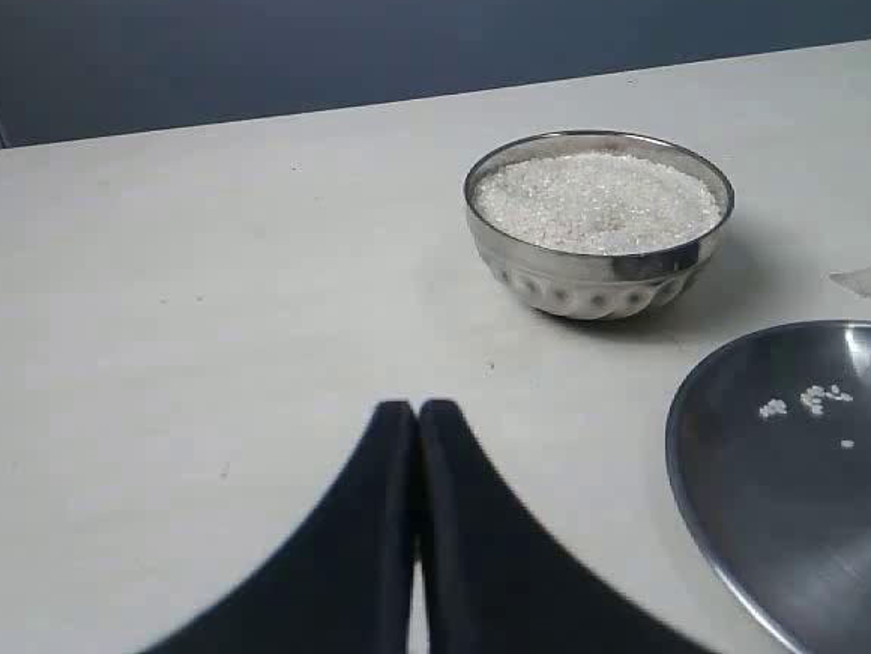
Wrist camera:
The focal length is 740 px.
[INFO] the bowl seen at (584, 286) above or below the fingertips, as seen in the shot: Above.
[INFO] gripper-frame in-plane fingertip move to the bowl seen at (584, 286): 8.2cm to the right, 6.2cm down.
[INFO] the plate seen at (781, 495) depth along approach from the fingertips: 15.0cm.
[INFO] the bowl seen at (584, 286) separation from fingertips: 24.3cm.
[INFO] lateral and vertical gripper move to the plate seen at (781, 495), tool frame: 15.0cm to the right, 12.4cm down.
